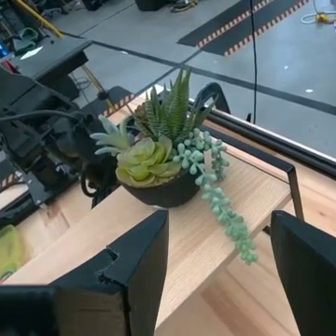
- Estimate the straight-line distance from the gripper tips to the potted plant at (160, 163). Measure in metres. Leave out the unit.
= 0.216
